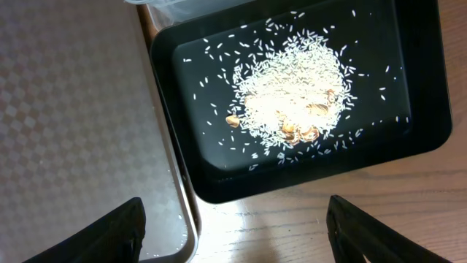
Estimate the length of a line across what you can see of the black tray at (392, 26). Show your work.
Physical size ≈ 27.9 cm
Edge pixels: (168, 119), (442, 51)
Size in pixels = √((442 − 168)² + (119 − 51)²) = 282 px
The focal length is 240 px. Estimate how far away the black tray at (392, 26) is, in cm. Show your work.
Distance from the camera = focal length × physical size ÷ size in pixels = 240 × 27.9 ÷ 282 = 23.7 cm
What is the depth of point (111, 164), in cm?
29.1
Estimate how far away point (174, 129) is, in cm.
25.0
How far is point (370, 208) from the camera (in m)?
0.298
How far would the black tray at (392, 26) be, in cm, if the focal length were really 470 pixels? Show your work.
Distance from the camera = focal length × physical size ÷ size in pixels = 470 × 27.9 ÷ 282 = 46.5 cm
